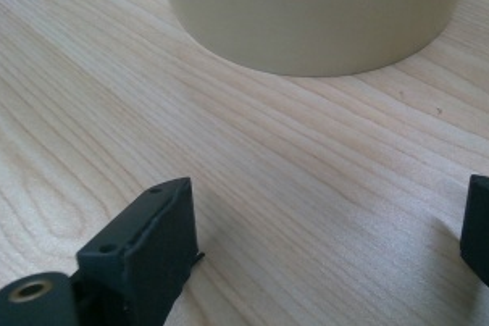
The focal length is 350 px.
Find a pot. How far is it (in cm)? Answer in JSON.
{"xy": [317, 18], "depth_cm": 11.3}
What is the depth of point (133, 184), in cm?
11.3
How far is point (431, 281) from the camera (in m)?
0.098
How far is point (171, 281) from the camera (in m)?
0.072
